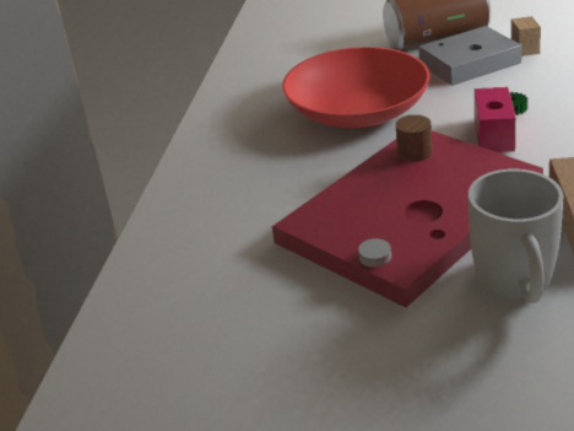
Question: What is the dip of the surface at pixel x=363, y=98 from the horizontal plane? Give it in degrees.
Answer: 0°

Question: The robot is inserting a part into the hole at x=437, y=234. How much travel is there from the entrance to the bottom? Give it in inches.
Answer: 0.2 inches

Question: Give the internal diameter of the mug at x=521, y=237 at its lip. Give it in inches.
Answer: 2.6 inches

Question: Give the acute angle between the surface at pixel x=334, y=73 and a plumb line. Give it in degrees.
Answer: 47°

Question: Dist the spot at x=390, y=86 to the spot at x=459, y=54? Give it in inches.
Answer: 3.6 inches

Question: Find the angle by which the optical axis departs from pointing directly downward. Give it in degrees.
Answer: 55°

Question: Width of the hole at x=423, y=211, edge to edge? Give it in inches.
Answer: 1.4 inches

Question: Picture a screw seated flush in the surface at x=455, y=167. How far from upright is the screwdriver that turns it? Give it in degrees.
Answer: 0°

